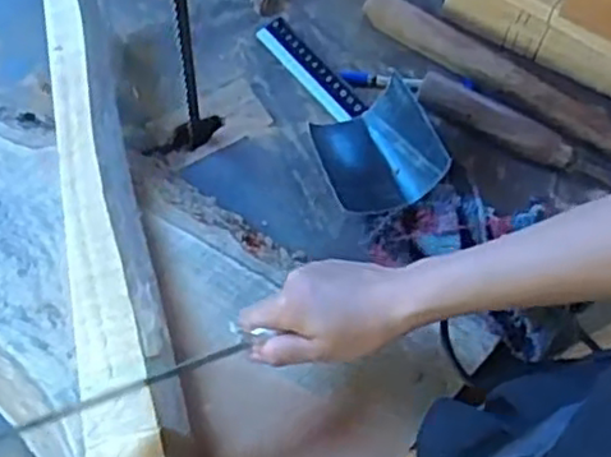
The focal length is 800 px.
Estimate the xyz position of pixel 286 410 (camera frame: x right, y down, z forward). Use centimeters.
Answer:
(-1.4, 12.7, 57.8)

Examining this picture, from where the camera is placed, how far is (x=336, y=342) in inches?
20.03

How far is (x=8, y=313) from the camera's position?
0.60 meters

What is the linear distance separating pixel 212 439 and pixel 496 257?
0.23 m

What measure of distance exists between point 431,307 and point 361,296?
44mm

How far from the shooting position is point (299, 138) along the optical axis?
2.329 feet

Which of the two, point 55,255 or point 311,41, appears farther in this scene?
point 311,41

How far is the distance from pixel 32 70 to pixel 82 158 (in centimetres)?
16.3

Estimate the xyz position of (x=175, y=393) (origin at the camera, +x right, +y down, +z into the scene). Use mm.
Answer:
(-88, 110, 547)

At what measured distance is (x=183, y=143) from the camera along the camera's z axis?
0.71 m

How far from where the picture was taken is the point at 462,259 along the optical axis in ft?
1.62

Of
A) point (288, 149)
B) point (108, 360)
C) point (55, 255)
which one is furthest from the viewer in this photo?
point (288, 149)

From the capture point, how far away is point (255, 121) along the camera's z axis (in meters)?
0.72

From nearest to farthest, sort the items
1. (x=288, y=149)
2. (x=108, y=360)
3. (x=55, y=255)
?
(x=108, y=360), (x=55, y=255), (x=288, y=149)

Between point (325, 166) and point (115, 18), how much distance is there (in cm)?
25.9

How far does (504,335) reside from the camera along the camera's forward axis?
600mm

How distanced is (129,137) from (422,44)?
284mm

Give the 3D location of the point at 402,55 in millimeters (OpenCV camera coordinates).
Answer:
(92, -166, 763)

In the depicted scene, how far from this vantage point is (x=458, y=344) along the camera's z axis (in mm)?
600

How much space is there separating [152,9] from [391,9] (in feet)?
0.77

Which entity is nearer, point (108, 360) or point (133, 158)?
point (108, 360)

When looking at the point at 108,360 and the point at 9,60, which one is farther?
the point at 9,60

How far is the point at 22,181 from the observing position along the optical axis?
0.65 m
